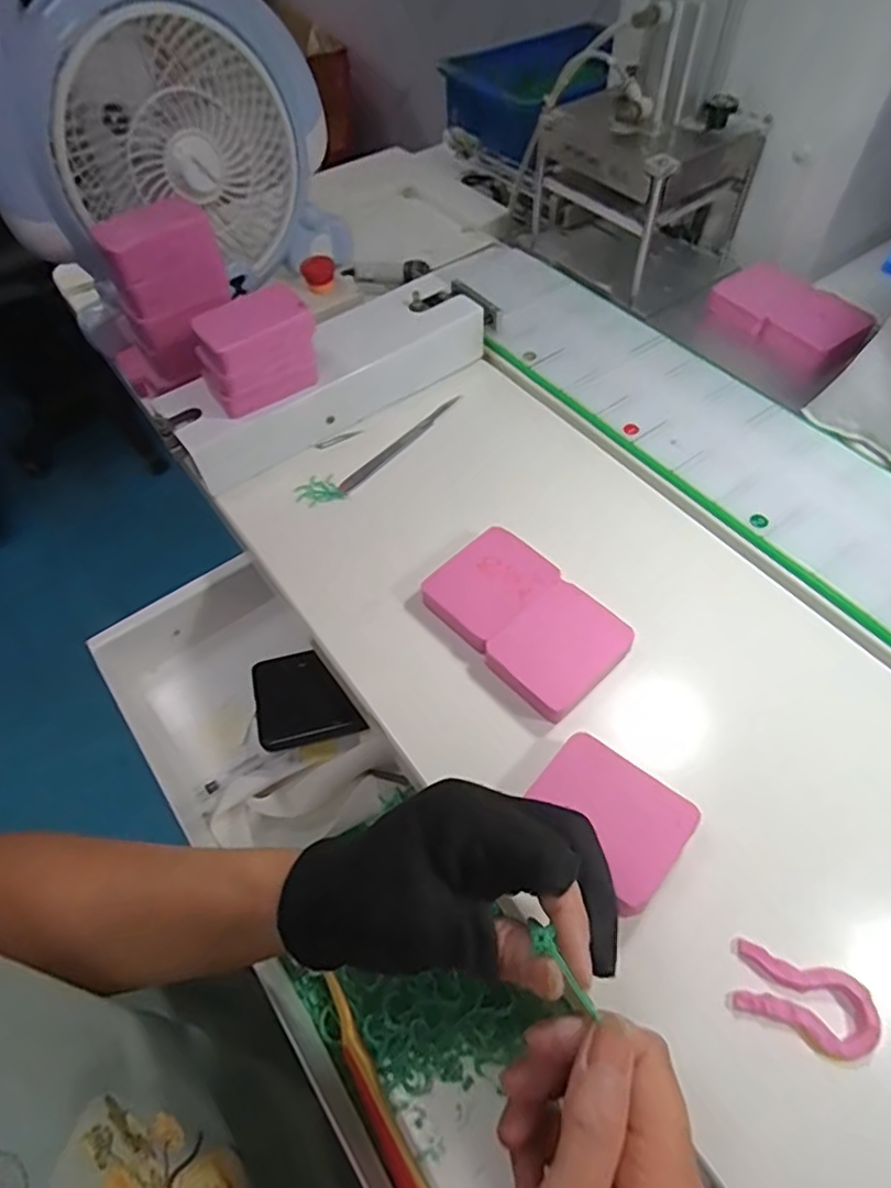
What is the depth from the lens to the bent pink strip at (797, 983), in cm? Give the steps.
Edges: (734, 952), (881, 1026)
Physical size parallel to the image plane ≈ 7.1 cm
Size in pixels = √((881 − 734)² + (1026 − 952)²) = 165 px
Focal length ≈ 630 px
Distance from the camera = focal length × physical size ÷ size in pixels = 630 × 7.1 ÷ 165 = 27.1 cm
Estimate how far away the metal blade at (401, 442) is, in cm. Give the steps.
Edges: (338, 492), (458, 400)
Physical size parallel to the image plane ≈ 11.6 cm
Size in pixels = √((458 − 338)² + (492 − 400)²) = 151 px
Distance from the camera = focal length × physical size ÷ size in pixels = 630 × 11.6 ÷ 151 = 48.4 cm
